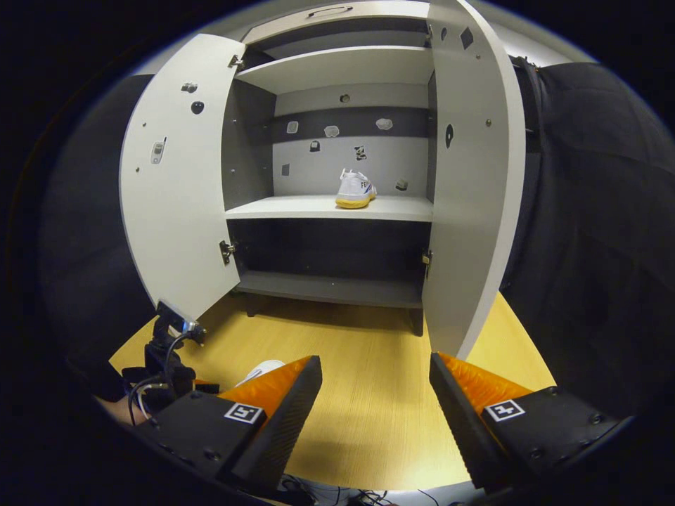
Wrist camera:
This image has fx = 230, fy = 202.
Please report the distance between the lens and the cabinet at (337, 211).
16.1 inches
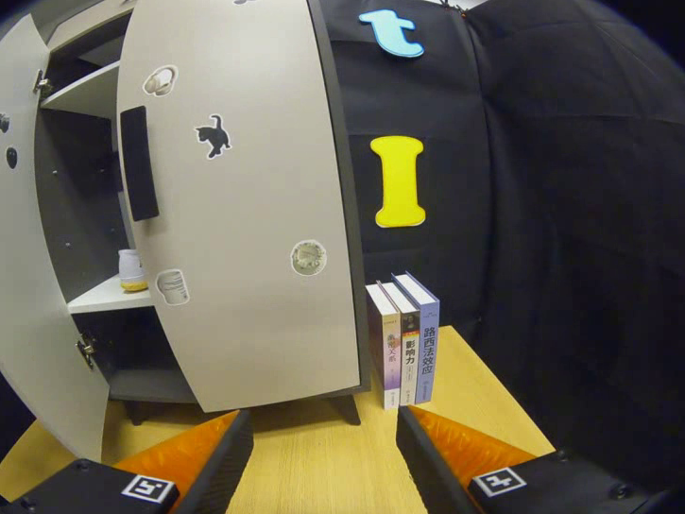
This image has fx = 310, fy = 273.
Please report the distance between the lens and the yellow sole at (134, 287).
15.1 inches
